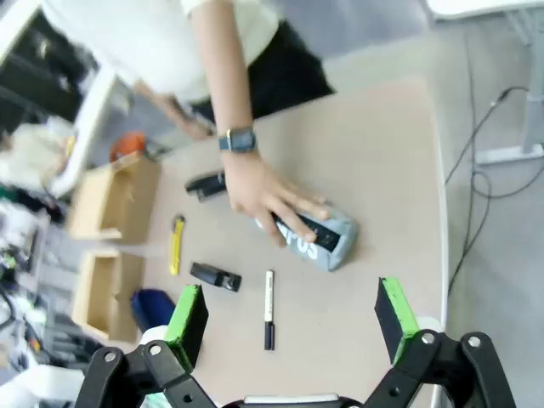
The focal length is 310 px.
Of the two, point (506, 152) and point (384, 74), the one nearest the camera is point (506, 152).
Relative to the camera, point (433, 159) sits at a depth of 0.421 m.
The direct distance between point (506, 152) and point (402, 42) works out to 0.908 m.
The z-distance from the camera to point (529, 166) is 0.967 m.
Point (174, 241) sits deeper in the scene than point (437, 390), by 0.412 m.
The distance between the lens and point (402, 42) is 1.505 m.
